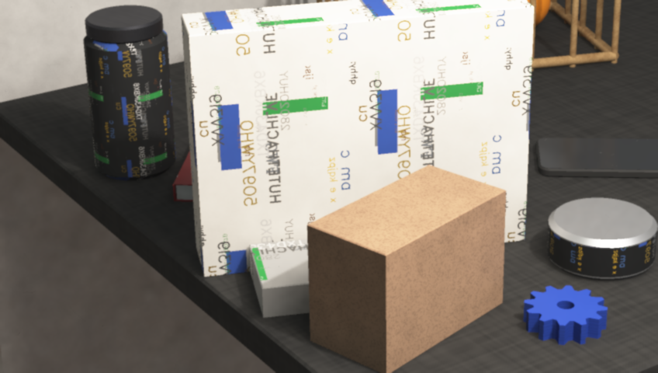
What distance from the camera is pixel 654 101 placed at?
57.86 inches

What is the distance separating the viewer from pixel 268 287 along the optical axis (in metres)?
1.076

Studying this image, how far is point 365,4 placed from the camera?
112.3 centimetres

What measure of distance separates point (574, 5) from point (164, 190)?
510 mm

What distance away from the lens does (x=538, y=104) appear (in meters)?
1.469

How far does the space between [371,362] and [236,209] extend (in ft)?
0.606

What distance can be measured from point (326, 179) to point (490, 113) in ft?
0.456

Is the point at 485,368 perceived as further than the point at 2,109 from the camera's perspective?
No

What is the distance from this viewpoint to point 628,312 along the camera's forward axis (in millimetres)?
1082

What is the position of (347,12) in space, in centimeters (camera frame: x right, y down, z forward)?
(1.4, -13.2, 110.4)

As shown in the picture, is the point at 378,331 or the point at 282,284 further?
the point at 282,284

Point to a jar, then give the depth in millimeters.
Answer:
(129, 92), 1278 millimeters

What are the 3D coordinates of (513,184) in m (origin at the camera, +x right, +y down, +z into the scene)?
(0.148, -0.002, 1.169)

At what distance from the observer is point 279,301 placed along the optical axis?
108.2cm

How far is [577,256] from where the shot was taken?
3.685ft

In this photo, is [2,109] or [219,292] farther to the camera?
[2,109]

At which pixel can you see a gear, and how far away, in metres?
[565, 315], 1.048 metres

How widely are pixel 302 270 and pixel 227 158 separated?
102 millimetres

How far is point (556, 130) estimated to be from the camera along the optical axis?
4.614 feet
